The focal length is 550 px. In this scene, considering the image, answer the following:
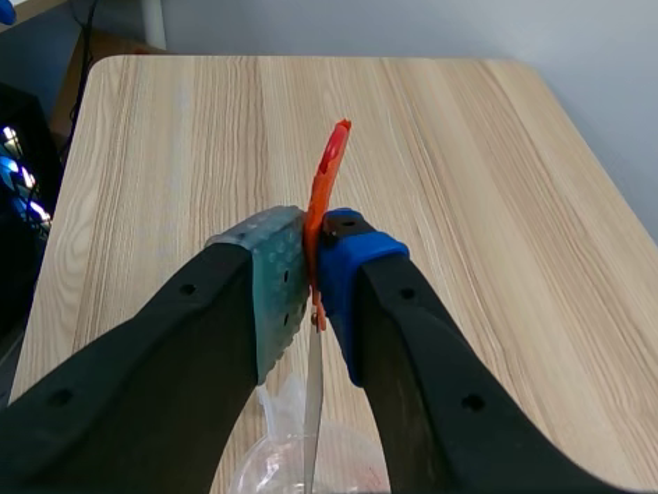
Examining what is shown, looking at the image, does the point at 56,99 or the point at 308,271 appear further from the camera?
the point at 56,99

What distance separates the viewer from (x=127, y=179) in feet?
1.81

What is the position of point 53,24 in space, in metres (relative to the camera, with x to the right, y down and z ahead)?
(-0.469, -0.380, 0.934)

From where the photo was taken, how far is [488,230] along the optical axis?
54.4cm

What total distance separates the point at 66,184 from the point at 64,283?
0.12 meters

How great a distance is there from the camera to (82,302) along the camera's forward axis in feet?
1.51

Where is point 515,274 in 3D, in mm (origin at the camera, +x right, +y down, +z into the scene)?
(177, 26, 510)

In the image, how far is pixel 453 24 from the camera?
75.5cm

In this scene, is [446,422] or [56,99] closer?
[446,422]

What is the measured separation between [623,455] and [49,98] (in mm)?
1105

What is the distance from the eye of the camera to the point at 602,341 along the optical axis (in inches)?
18.46

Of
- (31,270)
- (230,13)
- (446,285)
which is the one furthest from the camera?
(31,270)

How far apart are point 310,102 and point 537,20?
1.093 feet

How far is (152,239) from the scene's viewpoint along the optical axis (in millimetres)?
507

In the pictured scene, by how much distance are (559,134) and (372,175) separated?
258mm

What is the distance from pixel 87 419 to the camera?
6.3 cm

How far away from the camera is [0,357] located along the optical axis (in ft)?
3.85

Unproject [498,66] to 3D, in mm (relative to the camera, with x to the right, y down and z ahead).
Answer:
(239, -255, 743)

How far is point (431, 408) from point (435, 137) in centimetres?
59.6

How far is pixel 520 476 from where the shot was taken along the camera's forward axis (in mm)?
55

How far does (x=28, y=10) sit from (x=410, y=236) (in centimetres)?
61.0

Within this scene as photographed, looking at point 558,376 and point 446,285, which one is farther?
point 446,285

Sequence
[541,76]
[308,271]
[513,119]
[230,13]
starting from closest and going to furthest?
[308,271] < [513,119] < [541,76] < [230,13]
